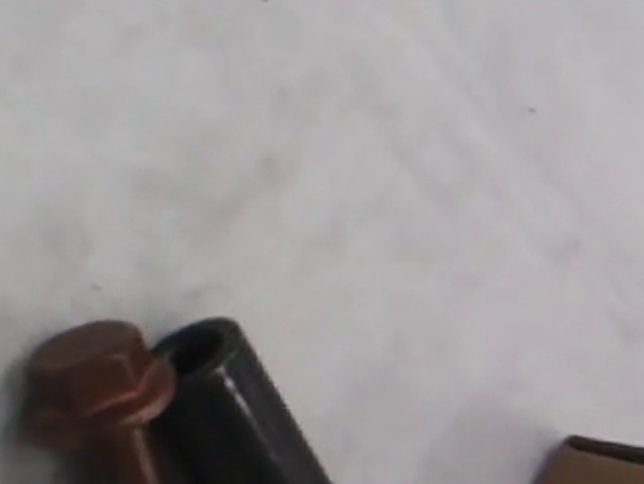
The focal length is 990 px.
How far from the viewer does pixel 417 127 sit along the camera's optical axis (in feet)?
0.56

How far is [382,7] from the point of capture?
0.547ft

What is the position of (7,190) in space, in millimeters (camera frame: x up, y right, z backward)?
(7, -40, -125)

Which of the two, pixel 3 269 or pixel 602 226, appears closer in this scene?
pixel 3 269

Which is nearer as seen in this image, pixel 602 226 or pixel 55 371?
pixel 55 371

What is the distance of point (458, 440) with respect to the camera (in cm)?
18.0

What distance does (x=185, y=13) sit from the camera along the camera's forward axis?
0.14m

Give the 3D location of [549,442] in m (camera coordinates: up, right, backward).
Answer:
(-0.039, 0.044, -0.197)

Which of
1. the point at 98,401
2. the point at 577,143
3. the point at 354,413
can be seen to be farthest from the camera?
the point at 577,143

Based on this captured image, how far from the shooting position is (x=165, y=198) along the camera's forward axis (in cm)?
14.0

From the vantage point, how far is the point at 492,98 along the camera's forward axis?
0.606ft

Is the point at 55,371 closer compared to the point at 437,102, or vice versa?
the point at 55,371

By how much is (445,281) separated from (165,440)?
0.07 metres

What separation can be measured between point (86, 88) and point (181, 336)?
0.04 m

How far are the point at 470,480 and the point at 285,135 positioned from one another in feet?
0.24

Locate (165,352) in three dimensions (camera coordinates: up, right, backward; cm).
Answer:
(-1.5, -2.1, -13.5)

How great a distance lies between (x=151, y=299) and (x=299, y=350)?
1.13 inches

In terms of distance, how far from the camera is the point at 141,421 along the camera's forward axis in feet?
0.39

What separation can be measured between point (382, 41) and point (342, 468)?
70 mm

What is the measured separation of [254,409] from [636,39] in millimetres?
124

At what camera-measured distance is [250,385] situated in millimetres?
134

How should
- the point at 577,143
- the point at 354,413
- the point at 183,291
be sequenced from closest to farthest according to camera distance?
the point at 183,291 < the point at 354,413 < the point at 577,143

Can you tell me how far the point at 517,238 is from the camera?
19.0cm
